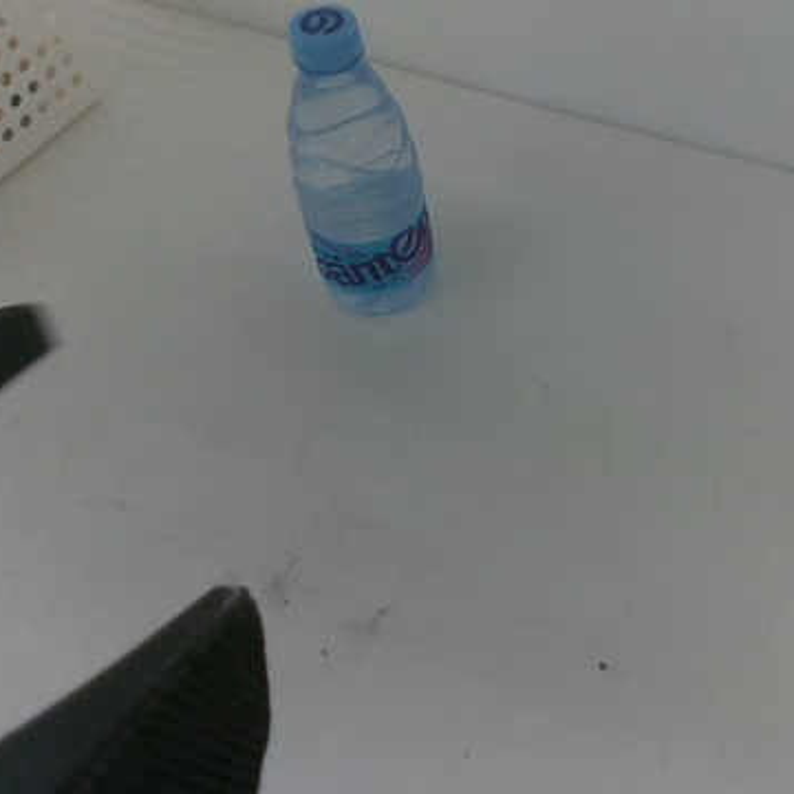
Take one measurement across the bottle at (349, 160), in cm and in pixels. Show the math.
True span ≈ 6.1 cm
Endpoints: (294, 172), (412, 147)
Apparent span = √((412 - 294)² + (172 - 147)²) = 121 px
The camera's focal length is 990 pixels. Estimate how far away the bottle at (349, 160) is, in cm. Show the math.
Distance from the camera = focal length × true span / apparent span = 990 × 6.1 / 121 = 49.9 cm
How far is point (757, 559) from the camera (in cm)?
46.5
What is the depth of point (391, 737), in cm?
41.9
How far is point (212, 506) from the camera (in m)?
0.490
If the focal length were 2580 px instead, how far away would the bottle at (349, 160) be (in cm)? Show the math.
Distance from the camera = focal length × true span / apparent span = 2580 × 6.1 / 121 = 130.1 cm
